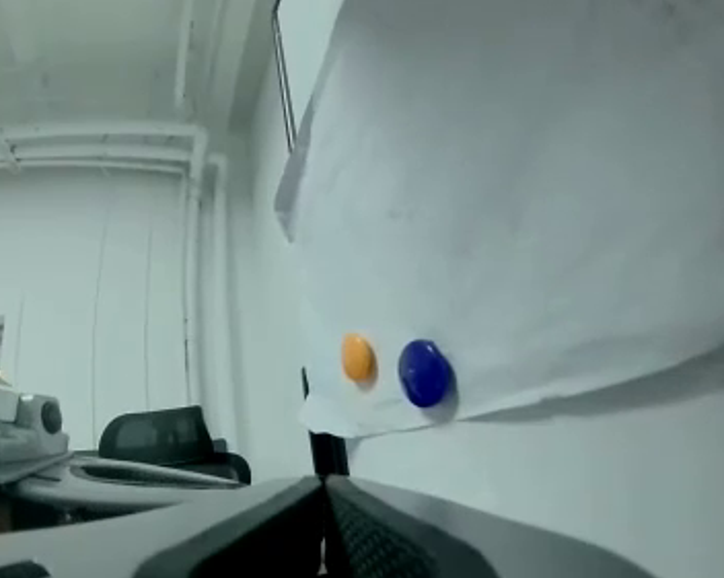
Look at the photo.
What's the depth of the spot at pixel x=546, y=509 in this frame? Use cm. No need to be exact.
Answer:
8 cm, roughly.
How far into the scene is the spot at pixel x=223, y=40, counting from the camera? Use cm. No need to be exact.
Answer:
I'd say 161 cm.
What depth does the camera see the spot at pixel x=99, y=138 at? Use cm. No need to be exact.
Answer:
Depth: 152 cm.
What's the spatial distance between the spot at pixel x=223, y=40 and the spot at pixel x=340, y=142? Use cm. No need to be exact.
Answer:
About 227 cm, straight-line.
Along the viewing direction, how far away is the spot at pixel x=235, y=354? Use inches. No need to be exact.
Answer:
The depth is 67 in.
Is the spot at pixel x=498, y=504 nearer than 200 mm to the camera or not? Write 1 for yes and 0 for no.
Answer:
1
